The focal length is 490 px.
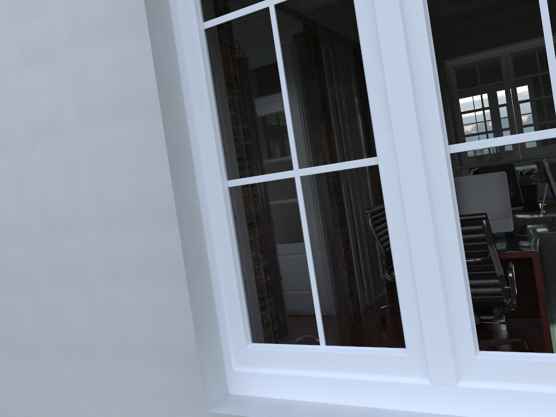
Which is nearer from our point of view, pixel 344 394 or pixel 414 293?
pixel 414 293

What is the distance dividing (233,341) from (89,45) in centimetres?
136

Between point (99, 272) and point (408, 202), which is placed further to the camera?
point (99, 272)

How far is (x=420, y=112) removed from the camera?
1.32 meters

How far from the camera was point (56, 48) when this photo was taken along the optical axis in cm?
215

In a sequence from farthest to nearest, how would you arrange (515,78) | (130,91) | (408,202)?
(515,78) > (130,91) > (408,202)

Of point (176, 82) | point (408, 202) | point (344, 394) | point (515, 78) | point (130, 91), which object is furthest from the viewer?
point (515, 78)

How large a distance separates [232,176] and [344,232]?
163 cm

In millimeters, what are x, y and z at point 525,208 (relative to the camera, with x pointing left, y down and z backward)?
(-2505, -1, -4966)

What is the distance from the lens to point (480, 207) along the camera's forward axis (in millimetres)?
3456

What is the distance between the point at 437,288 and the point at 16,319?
213 centimetres

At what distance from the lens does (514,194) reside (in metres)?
4.81

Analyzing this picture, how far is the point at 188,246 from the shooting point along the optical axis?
1623 millimetres

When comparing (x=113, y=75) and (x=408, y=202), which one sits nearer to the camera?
(x=408, y=202)

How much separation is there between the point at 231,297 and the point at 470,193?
7.86ft

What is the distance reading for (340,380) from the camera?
1.52m

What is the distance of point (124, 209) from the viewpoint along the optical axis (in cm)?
206

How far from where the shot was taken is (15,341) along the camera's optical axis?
2.54 meters

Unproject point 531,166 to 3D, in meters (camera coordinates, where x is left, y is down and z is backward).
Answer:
(-5.02, -0.83, -9.65)

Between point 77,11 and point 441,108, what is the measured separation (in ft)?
5.27

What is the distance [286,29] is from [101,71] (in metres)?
2.98

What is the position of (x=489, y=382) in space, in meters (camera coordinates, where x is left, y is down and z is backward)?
(-0.56, 0.46, -1.33)

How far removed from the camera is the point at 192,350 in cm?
197
